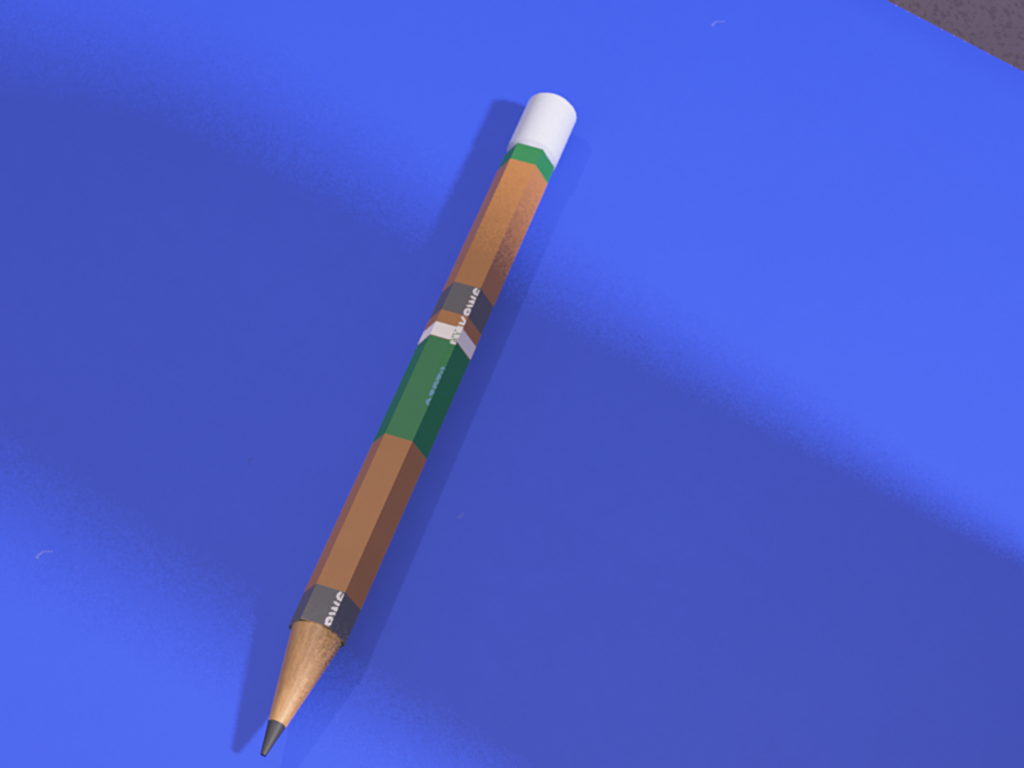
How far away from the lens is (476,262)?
1.194 feet

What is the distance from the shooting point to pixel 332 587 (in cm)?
32.6

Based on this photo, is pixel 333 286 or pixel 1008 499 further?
pixel 333 286

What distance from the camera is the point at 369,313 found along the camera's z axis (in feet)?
1.209

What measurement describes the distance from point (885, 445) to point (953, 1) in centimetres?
10.1

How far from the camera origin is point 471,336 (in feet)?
1.173

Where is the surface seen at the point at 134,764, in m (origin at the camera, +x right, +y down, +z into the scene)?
(-0.058, 0.058, 0.318)

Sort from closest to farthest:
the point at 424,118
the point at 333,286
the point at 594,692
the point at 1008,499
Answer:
the point at 594,692, the point at 1008,499, the point at 333,286, the point at 424,118

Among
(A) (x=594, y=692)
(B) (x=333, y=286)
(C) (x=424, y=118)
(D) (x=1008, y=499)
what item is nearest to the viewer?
(A) (x=594, y=692)

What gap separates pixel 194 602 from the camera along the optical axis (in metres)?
0.334

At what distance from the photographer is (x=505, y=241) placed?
36.8 centimetres

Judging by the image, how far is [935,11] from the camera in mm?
409

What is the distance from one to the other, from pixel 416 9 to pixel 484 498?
115 mm

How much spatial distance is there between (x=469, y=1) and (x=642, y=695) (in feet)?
0.511

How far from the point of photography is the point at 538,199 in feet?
1.238

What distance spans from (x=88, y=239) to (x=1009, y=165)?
0.171 m

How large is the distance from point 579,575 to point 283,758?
0.056 meters

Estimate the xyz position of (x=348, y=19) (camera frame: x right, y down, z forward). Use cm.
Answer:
(-3.2, -7.2, 41.1)

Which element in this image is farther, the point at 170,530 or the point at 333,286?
the point at 333,286

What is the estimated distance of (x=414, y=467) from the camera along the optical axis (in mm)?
342

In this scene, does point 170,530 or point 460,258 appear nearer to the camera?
point 170,530

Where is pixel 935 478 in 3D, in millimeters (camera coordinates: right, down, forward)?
(71, 16, 350)
